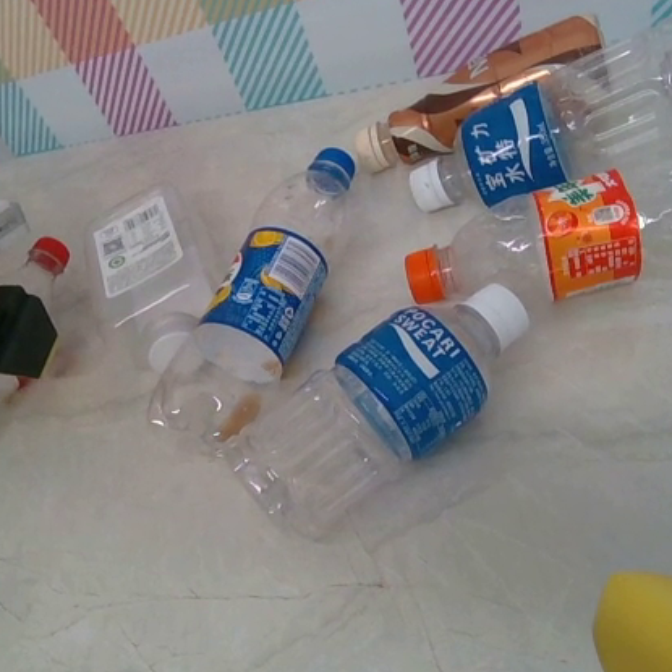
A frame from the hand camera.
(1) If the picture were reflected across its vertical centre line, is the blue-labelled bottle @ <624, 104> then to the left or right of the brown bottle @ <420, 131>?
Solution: Left.
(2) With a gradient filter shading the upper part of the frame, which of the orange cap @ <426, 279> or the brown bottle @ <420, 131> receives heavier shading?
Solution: The brown bottle.
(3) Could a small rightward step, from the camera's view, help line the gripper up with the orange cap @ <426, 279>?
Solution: Yes.
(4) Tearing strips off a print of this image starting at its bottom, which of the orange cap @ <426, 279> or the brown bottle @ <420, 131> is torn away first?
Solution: The orange cap.
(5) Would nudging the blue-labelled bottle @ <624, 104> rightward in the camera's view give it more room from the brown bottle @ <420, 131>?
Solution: Yes.
